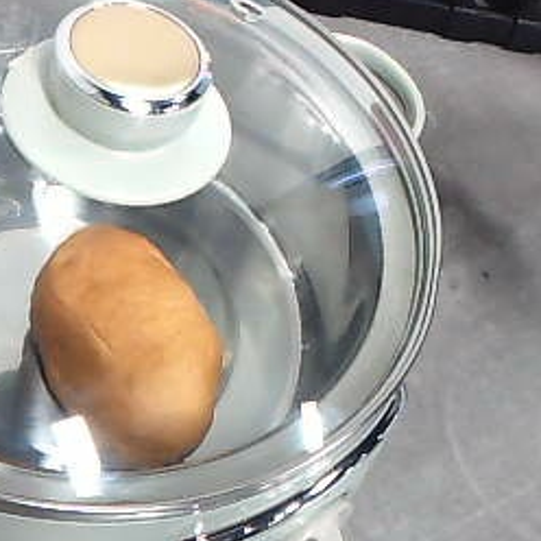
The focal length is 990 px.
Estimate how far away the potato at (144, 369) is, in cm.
34.8
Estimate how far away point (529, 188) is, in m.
0.612
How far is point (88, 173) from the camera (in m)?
0.290
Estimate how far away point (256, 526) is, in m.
0.297
